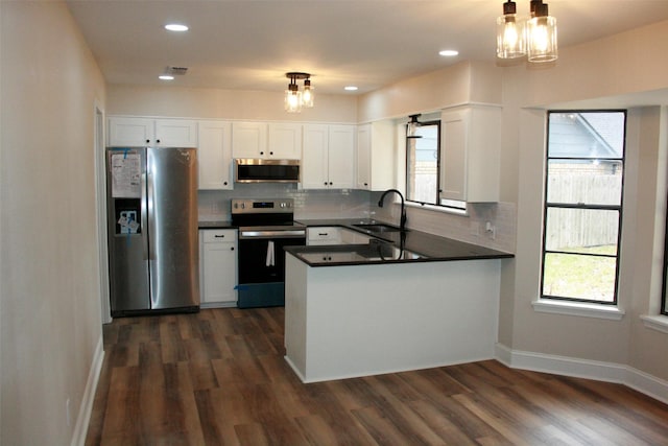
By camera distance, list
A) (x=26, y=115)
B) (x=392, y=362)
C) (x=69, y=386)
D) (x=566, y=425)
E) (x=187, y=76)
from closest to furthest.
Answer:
(x=26, y=115)
(x=69, y=386)
(x=566, y=425)
(x=392, y=362)
(x=187, y=76)

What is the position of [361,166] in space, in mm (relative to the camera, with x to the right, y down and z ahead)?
(323, -658, 6906)

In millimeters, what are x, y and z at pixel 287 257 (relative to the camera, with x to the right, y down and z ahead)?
(-371, 275, 4723)

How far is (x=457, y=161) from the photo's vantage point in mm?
4887

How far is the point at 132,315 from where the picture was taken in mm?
6113

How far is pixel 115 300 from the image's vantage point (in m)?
6.00

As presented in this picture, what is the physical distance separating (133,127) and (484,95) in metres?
3.70

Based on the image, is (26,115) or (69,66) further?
(69,66)

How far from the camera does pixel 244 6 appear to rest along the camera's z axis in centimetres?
329

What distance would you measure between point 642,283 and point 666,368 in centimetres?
60

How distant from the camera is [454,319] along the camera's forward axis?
4676 mm

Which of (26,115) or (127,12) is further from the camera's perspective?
(127,12)

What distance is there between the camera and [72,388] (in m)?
3.08

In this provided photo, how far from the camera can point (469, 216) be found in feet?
17.0

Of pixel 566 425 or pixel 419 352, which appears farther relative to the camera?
pixel 419 352

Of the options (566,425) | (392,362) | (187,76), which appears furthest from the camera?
(187,76)

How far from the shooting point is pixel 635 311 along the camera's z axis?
14.1 feet

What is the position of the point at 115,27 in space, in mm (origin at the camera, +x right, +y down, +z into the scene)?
(-1413, -1262, 3822)

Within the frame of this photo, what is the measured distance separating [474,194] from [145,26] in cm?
274

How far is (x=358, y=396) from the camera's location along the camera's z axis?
4.05 m

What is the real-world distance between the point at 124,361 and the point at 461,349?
8.81ft

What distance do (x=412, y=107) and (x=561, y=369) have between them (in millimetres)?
2662

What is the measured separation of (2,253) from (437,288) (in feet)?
11.2
